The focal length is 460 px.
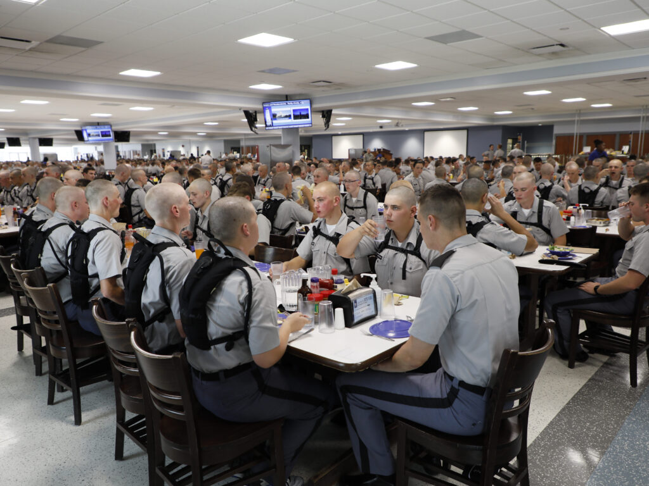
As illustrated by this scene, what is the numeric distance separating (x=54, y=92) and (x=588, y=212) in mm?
9241

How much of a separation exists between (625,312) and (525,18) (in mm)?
3794

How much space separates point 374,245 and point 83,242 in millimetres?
1915

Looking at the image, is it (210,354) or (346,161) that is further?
(346,161)

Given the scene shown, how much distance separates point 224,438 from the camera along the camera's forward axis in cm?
180

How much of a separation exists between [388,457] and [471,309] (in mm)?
787

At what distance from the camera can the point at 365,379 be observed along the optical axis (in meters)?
1.99

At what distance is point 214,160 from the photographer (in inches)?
599

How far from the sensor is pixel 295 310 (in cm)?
246

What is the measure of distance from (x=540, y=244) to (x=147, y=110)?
13.6 m

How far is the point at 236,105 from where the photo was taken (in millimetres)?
11148

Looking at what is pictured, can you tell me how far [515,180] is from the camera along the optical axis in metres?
4.24

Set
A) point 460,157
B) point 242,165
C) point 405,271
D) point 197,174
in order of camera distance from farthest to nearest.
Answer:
1. point 460,157
2. point 242,165
3. point 197,174
4. point 405,271

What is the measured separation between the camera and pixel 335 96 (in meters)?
11.0

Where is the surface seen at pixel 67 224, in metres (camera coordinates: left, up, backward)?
(1.79, 0.13, -3.19)

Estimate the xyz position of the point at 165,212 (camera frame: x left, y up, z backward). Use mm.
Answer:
(843, 163, -2428)

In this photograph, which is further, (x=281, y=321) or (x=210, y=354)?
(x=281, y=321)

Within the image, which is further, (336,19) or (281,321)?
(336,19)

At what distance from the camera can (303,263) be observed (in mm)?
3434

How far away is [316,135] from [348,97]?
17.4 meters

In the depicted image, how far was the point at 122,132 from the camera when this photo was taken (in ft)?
67.8

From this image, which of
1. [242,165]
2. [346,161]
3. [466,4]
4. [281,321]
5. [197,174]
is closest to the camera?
[281,321]

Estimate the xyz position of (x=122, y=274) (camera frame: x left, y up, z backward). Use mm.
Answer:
(1279, -202, -2898)
